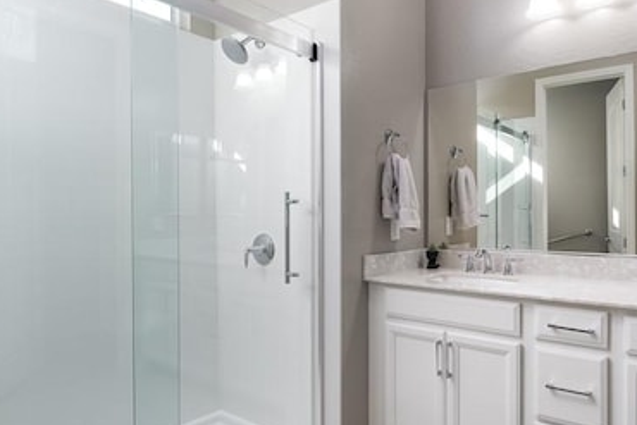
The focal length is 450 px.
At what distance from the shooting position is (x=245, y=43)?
217 cm

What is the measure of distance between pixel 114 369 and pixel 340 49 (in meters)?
1.80

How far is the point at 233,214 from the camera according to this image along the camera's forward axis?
227cm

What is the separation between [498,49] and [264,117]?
1292 millimetres

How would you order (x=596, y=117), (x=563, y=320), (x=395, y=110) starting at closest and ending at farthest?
(x=563, y=320) → (x=596, y=117) → (x=395, y=110)

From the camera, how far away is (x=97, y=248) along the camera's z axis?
222 cm

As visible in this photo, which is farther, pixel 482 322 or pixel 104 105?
pixel 104 105

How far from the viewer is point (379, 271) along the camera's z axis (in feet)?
7.40

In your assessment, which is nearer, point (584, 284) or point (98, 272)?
point (584, 284)

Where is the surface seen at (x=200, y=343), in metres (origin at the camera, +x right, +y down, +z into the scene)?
(-0.54, 0.63, 2.28)

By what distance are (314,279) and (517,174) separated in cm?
119

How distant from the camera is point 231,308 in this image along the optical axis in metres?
2.36

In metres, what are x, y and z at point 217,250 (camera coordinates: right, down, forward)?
(-0.46, 0.19, 2.28)

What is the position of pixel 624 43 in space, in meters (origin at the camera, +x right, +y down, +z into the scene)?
(1.41, -0.78, 1.91)

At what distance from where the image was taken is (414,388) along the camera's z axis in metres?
1.99

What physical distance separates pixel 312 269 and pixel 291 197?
36 cm

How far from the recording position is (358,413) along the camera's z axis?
2.14m

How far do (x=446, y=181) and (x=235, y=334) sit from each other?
142 cm

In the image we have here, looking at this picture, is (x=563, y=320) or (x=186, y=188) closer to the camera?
(x=563, y=320)

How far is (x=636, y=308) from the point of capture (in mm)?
1347

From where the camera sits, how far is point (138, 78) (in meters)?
1.85

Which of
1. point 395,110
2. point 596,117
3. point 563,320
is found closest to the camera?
point 563,320

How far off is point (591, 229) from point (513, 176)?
0.48m
